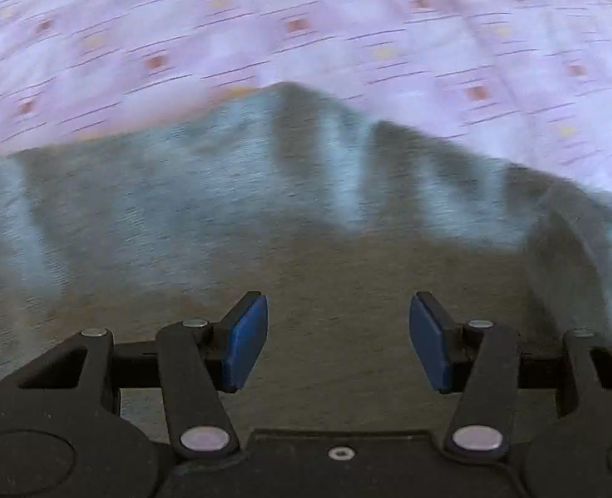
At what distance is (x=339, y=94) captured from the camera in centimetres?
23.1

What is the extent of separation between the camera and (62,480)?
0.173 feet

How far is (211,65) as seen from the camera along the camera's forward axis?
0.239 meters

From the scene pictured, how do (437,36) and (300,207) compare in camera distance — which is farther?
(437,36)

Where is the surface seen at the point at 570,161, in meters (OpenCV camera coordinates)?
(0.142, -0.044, 0.215)

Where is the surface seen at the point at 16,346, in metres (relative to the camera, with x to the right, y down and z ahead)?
(-0.120, 0.043, 0.161)

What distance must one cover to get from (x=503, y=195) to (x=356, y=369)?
0.101 m

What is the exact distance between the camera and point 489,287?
176 millimetres

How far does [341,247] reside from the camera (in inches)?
7.13

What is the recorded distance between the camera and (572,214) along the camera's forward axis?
0.514 feet

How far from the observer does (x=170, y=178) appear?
7.19 inches

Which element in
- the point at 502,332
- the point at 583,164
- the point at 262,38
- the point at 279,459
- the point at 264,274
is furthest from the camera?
the point at 262,38

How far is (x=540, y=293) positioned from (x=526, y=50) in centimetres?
17.9

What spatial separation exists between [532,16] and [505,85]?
0.285 feet

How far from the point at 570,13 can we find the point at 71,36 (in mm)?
361

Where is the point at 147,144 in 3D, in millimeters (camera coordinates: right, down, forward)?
(-70, -45, 191)

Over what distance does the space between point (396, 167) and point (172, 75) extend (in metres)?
0.135

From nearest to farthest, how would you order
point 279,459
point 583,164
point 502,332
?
point 279,459 → point 502,332 → point 583,164

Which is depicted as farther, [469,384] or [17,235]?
[17,235]

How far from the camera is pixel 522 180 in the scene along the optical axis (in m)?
0.195

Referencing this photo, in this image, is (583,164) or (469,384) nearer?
(469,384)

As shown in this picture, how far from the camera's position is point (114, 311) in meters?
0.167
